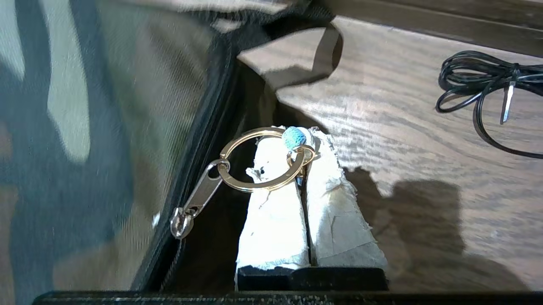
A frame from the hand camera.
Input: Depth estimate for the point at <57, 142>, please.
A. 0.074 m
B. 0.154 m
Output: B.
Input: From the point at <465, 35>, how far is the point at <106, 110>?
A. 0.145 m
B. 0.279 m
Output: B.
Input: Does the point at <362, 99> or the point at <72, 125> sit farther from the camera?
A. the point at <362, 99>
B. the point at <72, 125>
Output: A.
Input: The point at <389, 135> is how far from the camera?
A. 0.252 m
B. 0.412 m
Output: A.
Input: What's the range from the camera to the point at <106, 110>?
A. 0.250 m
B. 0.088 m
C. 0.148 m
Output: C.
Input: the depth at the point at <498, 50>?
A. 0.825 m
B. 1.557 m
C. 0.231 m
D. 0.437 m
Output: C.
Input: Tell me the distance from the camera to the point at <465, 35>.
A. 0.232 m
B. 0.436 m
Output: A.
